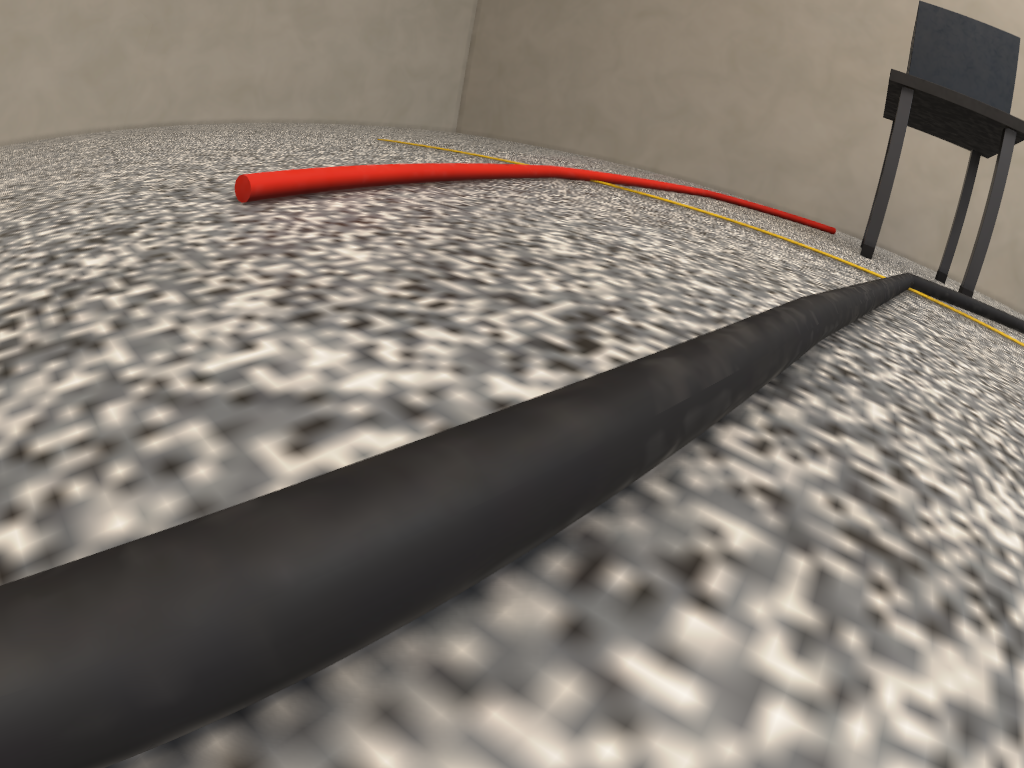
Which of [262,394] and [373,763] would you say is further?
[262,394]

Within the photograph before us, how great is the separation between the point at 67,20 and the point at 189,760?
4.057m

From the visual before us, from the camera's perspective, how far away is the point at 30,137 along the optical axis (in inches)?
83.50

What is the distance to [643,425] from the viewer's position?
0.589 ft

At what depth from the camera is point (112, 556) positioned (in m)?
0.081

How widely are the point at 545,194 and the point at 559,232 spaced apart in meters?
0.413

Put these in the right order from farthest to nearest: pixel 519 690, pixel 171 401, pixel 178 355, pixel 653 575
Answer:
pixel 178 355 > pixel 171 401 > pixel 653 575 > pixel 519 690

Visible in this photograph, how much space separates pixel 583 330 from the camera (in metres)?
0.350

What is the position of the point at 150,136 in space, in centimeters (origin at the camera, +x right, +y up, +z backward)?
(-162.5, 111.2, -182.7)

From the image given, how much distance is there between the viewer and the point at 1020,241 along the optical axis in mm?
2455

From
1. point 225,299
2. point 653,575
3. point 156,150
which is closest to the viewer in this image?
point 653,575

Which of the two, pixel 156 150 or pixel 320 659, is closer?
pixel 320 659

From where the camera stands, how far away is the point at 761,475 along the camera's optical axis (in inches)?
8.84

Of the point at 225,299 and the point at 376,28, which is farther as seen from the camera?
the point at 376,28

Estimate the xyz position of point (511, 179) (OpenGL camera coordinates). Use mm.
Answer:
(-1, 487, -1204)

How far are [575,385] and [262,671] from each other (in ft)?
0.438

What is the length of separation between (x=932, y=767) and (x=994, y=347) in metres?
1.085

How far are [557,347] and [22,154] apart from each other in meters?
2.308

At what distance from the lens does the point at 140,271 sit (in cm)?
32.7

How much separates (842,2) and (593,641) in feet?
15.042

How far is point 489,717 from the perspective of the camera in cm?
11.0

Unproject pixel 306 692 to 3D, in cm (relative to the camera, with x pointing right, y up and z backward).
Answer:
(-4.9, -7.3, -10.5)

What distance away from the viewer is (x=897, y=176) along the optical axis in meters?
2.938
